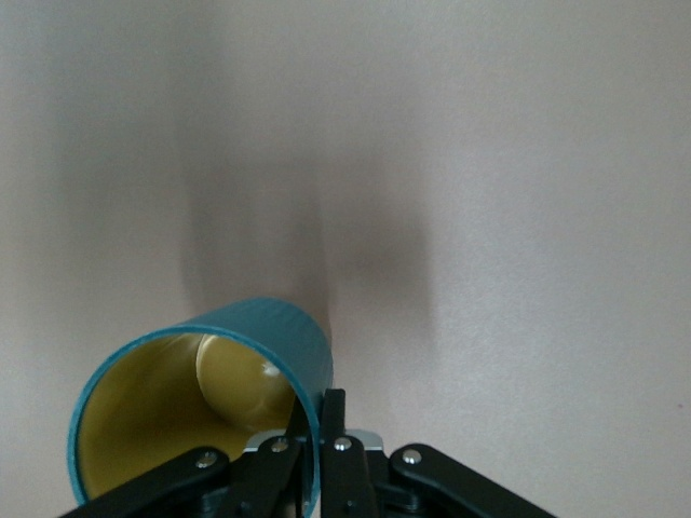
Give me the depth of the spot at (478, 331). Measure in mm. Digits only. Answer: 227
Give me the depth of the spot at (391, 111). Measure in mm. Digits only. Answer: 230
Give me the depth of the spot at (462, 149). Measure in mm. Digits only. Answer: 226
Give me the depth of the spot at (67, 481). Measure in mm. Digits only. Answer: 260
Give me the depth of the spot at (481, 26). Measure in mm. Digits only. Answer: 223
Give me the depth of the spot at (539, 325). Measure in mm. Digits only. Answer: 223
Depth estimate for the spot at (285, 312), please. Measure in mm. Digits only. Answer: 216
